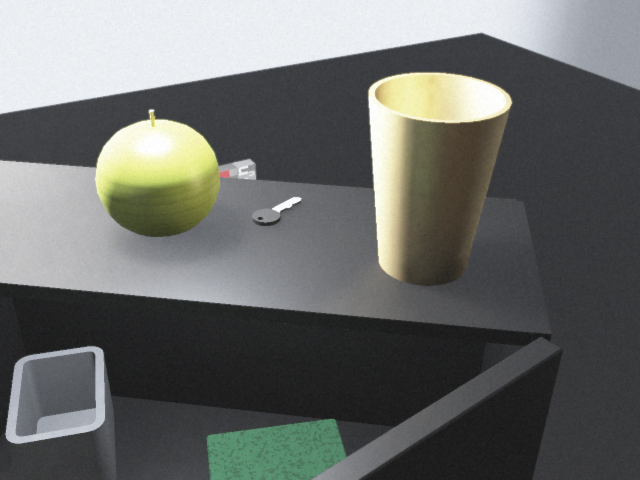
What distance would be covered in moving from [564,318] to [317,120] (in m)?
2.309

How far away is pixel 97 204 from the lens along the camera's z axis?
0.512 m

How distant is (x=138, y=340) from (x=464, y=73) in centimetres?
529.5

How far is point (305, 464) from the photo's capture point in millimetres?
574

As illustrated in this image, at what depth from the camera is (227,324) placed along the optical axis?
618mm

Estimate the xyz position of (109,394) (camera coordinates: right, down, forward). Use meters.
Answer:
(-0.182, 0.133, 0.636)

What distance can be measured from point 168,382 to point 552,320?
254.7cm

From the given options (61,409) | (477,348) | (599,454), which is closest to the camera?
(477,348)

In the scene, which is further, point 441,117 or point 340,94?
point 340,94

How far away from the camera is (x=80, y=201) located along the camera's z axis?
20.28 inches

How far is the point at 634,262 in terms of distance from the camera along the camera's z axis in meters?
3.345

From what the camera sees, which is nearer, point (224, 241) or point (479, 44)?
point (224, 241)

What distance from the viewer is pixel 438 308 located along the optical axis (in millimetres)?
414

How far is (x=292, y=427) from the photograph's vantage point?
23.92 inches

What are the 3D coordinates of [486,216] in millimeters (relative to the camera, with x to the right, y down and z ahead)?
(114, -16, 505)

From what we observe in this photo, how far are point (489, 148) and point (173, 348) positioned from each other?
0.361 meters

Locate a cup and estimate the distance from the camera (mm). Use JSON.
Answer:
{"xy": [432, 170], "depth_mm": 385}

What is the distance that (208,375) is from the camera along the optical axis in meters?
0.650
